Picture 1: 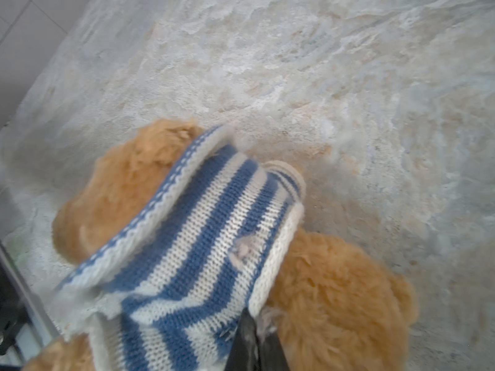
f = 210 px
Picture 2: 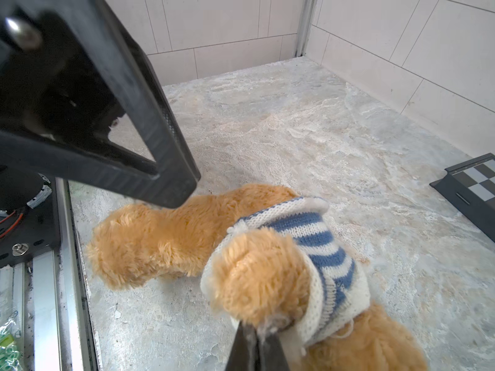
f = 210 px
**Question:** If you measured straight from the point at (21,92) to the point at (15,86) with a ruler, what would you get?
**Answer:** 0.3 centimeters

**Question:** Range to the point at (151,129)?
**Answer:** 7.8 centimeters

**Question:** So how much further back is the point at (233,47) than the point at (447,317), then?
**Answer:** 42.1 centimeters

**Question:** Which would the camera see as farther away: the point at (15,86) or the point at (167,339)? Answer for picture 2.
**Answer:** The point at (167,339)

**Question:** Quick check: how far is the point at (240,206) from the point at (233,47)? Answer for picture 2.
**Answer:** 63.9 centimeters

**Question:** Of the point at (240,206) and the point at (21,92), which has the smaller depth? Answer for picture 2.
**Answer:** The point at (21,92)

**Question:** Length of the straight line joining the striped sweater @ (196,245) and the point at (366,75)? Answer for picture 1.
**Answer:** 23.5 centimeters

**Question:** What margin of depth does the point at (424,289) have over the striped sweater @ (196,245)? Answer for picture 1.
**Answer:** 6.9 centimeters

